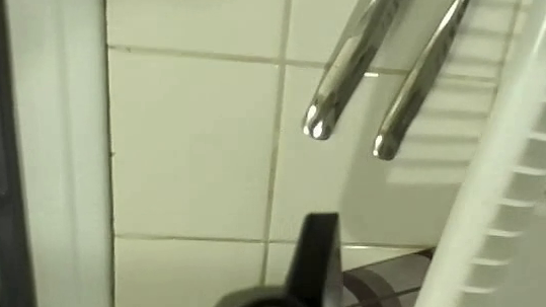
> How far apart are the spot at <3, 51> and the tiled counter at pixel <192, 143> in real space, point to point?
9.5 centimetres
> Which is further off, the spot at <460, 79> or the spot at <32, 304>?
the spot at <32, 304>
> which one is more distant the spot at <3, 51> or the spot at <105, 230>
the spot at <105, 230>
